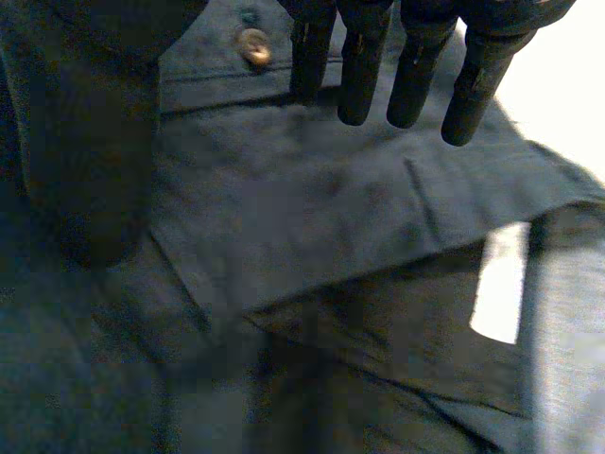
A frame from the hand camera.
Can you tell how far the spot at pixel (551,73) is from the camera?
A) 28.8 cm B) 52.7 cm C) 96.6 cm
B)

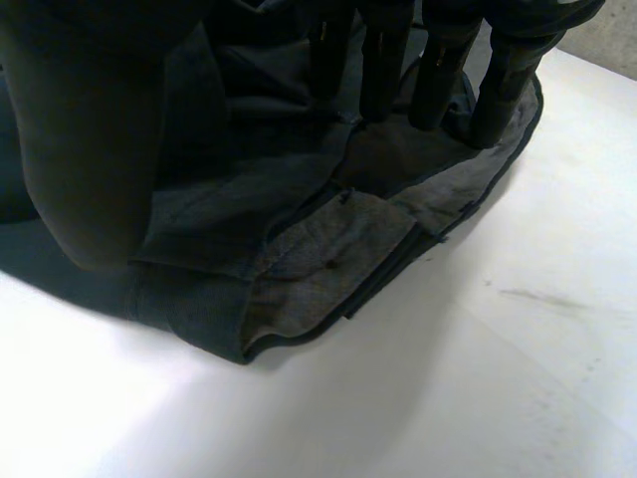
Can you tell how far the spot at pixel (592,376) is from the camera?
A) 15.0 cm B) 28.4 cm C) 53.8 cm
A)

